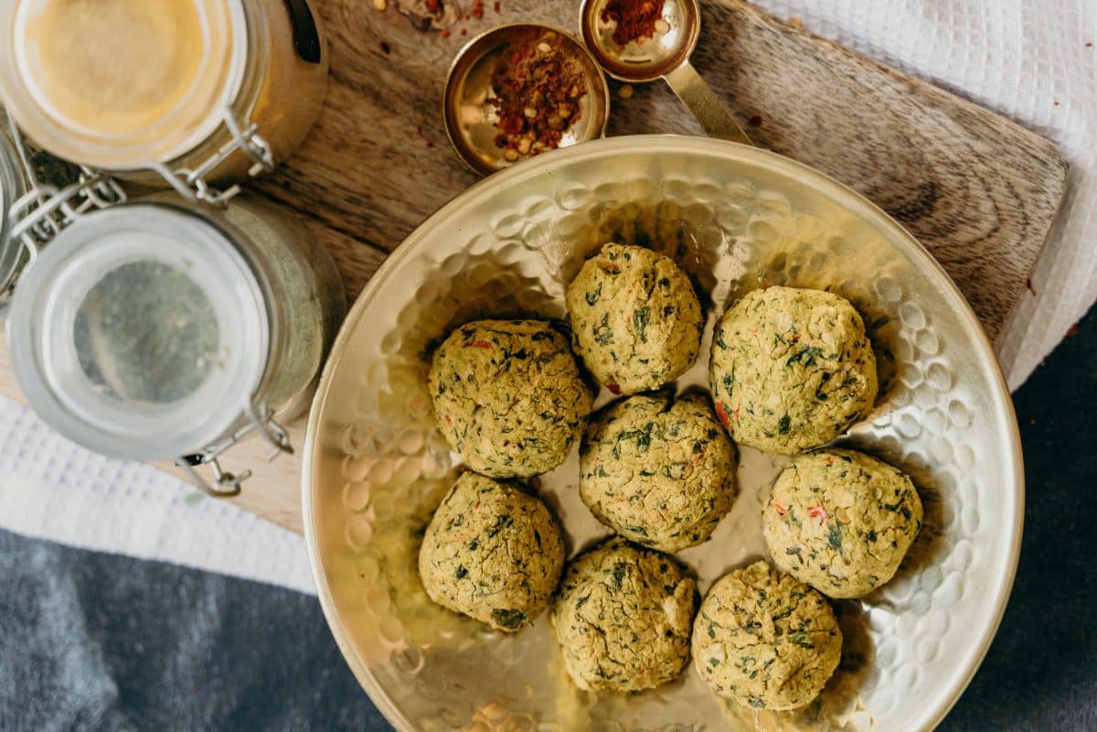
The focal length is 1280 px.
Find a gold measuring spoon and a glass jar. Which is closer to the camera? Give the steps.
Gold measuring spoon: at (479, 93), depth ≈ 40.2 cm
Glass jar: at (175, 328), depth ≈ 32.6 cm
Compare the depths: 32.6 < 40.2
Closer: glass jar
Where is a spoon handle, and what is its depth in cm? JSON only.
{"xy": [706, 104], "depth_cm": 39.4}
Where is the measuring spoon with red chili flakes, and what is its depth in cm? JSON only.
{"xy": [521, 95], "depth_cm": 40.5}
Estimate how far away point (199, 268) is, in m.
0.32
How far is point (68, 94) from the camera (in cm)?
33.5
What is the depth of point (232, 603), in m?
0.52
